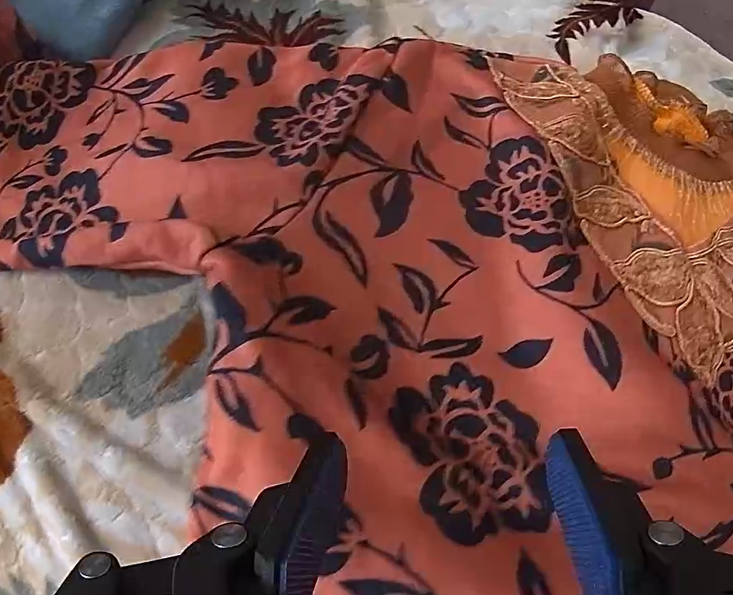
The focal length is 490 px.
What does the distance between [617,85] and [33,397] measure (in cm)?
37.9

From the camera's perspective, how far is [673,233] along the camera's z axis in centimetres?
24.7

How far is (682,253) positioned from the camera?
9.58 inches

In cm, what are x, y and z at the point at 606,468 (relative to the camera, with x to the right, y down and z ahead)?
(10.2, 7.4, 18.4)

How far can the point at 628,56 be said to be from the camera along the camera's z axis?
0.335 meters

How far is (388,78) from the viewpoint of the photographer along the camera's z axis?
24.9 centimetres

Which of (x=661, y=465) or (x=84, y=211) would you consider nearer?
(x=661, y=465)

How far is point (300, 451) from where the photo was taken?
0.529 ft

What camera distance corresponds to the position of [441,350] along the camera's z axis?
0.682ft

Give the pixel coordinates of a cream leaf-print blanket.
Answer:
(6,407)

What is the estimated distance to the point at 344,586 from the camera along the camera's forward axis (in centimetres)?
14.6

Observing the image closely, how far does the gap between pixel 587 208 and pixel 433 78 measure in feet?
0.380

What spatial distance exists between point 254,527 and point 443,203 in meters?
0.190

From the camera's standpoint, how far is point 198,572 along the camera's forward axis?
6.7 cm

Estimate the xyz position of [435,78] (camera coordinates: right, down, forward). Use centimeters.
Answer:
(3.7, -12.8, 26.4)

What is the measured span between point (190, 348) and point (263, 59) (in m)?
0.176

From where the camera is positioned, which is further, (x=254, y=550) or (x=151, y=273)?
(x=151, y=273)
